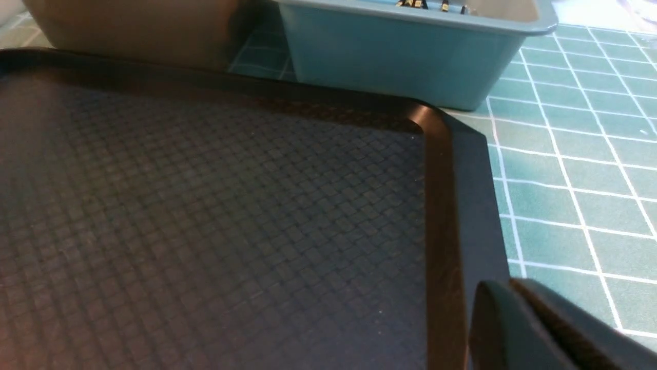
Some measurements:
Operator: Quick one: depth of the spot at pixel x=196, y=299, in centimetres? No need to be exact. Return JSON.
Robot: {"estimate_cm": 25}
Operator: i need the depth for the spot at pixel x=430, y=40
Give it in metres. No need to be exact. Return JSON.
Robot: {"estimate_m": 0.35}
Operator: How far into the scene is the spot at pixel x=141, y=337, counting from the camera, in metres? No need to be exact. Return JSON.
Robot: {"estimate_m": 0.23}
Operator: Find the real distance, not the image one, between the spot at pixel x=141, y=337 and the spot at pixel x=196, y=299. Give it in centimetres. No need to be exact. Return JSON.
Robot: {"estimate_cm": 3}
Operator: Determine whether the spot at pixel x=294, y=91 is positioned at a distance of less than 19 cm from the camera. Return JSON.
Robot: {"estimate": false}
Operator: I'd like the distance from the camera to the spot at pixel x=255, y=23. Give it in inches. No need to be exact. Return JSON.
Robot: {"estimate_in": 19}
